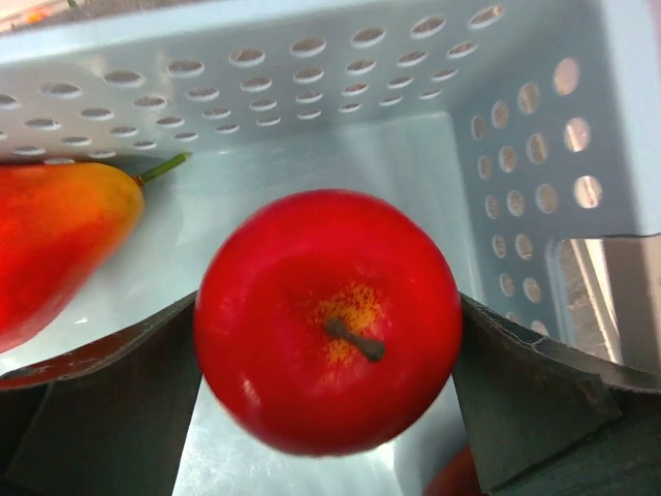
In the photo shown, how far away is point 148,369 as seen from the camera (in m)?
0.10

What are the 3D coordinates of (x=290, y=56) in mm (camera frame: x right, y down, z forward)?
(-10, -48, 99)

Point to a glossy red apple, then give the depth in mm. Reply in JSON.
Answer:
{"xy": [311, 268], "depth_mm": 95}

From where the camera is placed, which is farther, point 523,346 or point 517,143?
point 517,143

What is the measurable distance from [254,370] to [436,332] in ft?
0.15

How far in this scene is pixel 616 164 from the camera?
91 millimetres

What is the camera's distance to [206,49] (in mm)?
89

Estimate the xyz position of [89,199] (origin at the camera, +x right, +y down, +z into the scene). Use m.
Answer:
(-0.078, -0.016, 0.130)

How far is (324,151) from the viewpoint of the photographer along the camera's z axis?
0.540 feet

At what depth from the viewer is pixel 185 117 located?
124 millimetres

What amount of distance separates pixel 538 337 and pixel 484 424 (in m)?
0.03

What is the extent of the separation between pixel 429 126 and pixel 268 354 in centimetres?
11.8

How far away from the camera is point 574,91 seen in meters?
0.10

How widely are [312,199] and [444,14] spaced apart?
5.3cm

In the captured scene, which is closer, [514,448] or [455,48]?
[514,448]

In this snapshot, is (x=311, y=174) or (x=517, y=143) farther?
(x=311, y=174)

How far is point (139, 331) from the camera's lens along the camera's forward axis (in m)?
0.10

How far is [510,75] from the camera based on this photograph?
12.0 centimetres
